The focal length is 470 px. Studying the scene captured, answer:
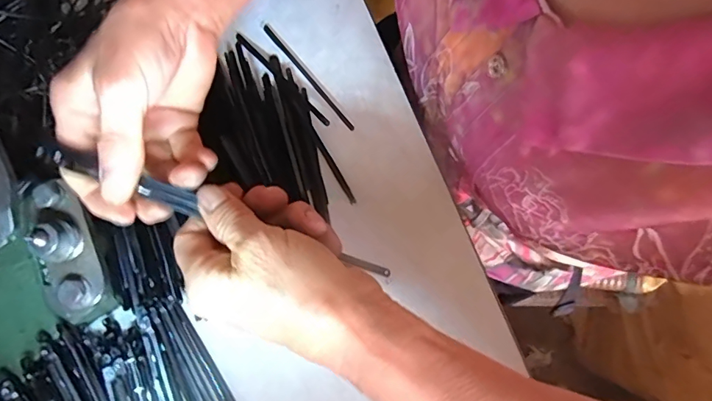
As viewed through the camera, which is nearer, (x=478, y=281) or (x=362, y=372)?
(x=362, y=372)

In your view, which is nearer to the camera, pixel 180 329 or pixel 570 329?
pixel 180 329

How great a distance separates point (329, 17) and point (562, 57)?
19.1 centimetres

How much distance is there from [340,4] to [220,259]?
0.693 feet

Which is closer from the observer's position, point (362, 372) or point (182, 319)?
point (362, 372)

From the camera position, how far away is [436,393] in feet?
0.626

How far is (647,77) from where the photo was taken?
0.160 meters

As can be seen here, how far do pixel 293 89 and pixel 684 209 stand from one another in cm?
23.6

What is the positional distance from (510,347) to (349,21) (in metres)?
0.241

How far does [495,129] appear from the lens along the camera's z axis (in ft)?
0.782

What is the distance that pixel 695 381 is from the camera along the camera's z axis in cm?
68.2

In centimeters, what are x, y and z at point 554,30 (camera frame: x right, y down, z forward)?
(8.1, -6.9, 18.8)

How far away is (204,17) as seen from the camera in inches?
9.60

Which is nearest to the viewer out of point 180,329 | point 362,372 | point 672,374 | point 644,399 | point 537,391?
point 362,372

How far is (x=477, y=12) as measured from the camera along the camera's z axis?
0.228 metres

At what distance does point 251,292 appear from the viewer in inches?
7.72

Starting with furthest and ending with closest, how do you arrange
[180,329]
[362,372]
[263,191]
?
1. [180,329]
2. [263,191]
3. [362,372]

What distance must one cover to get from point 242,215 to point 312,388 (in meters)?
0.132

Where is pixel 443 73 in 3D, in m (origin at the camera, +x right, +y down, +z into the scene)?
(0.050, -0.073, 0.264)

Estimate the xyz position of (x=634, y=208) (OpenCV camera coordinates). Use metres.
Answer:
(0.109, 0.003, 0.187)

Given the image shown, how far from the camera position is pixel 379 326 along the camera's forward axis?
0.632 feet

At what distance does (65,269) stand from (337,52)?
0.220m

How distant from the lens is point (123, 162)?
0.728ft
